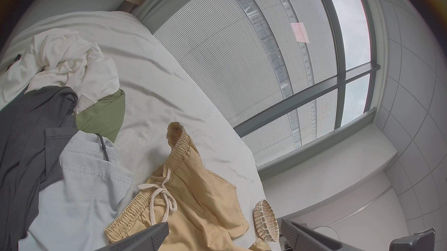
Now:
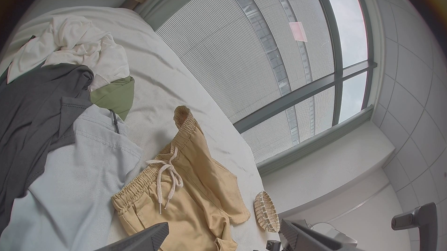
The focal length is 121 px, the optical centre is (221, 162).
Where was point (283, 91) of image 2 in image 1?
[284, 92]
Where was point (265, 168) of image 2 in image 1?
[267, 171]
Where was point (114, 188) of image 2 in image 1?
[107, 218]
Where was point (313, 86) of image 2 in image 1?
[316, 89]
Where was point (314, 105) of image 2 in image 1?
[316, 107]
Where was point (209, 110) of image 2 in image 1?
[208, 116]
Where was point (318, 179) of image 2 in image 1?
[320, 183]
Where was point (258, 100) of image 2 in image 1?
[259, 103]
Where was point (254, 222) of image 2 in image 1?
[253, 233]
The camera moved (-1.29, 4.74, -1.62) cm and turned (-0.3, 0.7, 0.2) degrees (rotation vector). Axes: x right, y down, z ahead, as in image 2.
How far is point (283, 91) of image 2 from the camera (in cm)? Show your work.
Match in image 1: (284, 92)
Lens distortion: too large to triangulate
Depth ~ 125.2 cm
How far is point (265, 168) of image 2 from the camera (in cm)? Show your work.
Match in image 1: (267, 171)
Lens distortion: small
Without the rotation = (267, 171) rotated by (0.3, -0.7, -0.2) degrees = (265, 170)
Disparity in y = 170 - 168 = 2 px, too small to triangulate
Depth ~ 201.3 cm
